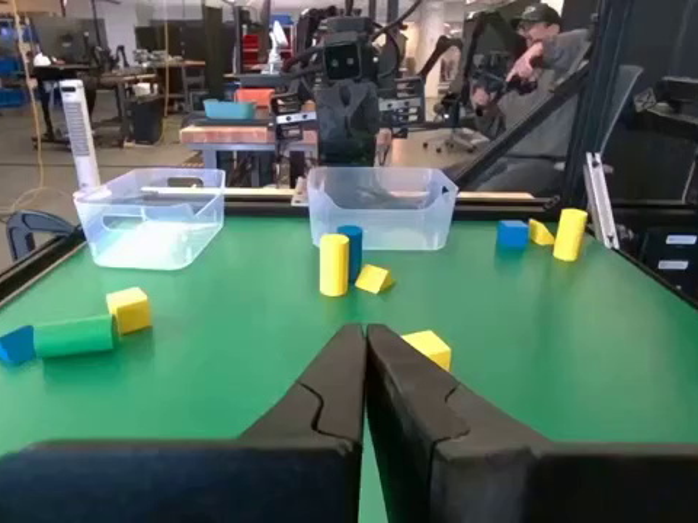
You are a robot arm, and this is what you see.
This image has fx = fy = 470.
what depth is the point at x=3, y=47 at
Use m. 4.518 metres
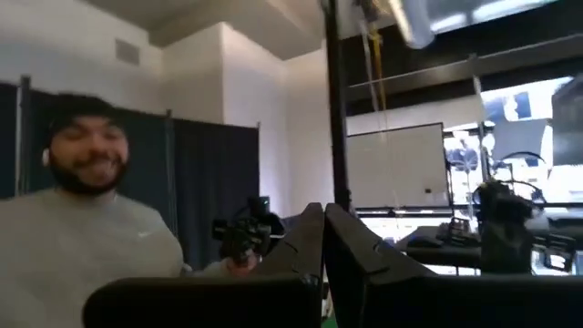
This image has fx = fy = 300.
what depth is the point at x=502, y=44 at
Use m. 2.737 metres
